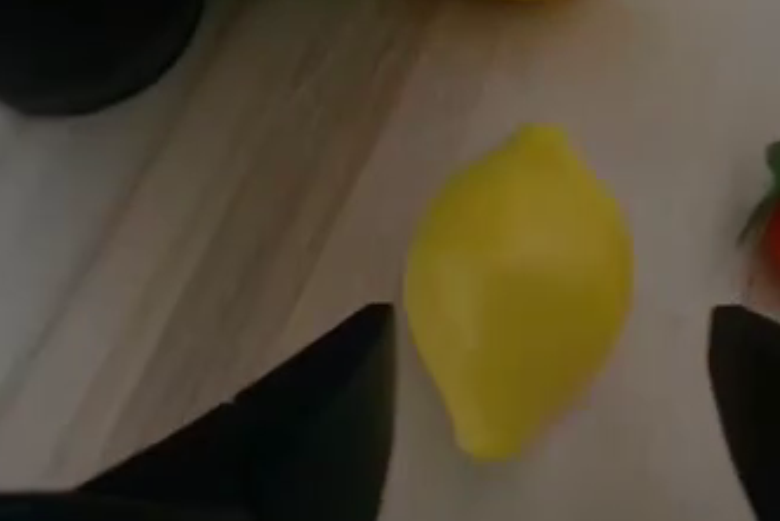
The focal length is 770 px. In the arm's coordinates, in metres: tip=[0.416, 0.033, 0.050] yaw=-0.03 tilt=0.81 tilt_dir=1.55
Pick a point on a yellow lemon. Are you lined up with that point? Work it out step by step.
Yellow lemon: at (519, 284)
Spot straight below the gripper: (547, 401)
Error right in the image ~ -0.005 m
Error up in the image ~ 0.017 m
Image right, in the arm's axes = (cos(yaw), sin(yaw)) = (cos(-0.03), sin(-0.03)) = (1.000, -0.030)
Image up, in the arm's axes = (-sin(yaw), cos(yaw)) = (0.030, 1.000)
Move = error right * image right + error up * image up = -0.005 * (1.000, -0.030) + 0.017 * (0.030, 1.000) = (-0.004, 0.017) m
Target = tip + move = (0.416, 0.033) + (-0.004, 0.017) = (0.412, 0.050) m
Distance to move = sqrt((-0.004)**2 + 0.017**2) = 0.017 m
Lined up (within 0.02 m)? 0.017 < 0.02, so yes
